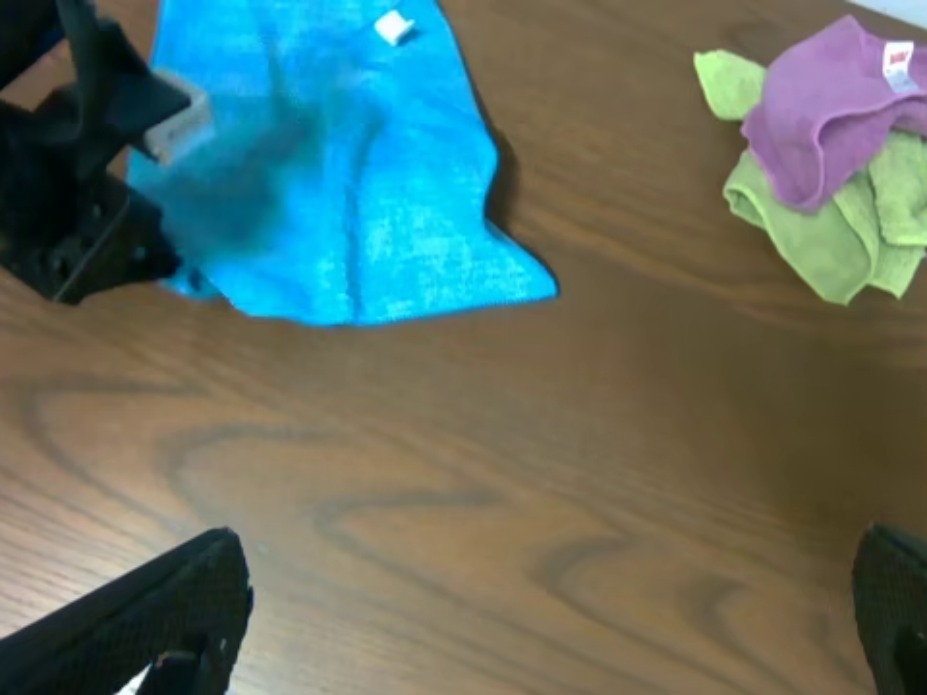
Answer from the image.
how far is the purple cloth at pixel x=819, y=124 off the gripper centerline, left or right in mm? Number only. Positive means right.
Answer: 182
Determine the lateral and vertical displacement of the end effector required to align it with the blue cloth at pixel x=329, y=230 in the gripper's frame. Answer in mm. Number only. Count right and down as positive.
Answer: -146, 35
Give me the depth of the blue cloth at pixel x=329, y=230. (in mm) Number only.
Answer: 426
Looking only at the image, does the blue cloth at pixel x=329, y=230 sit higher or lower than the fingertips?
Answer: higher
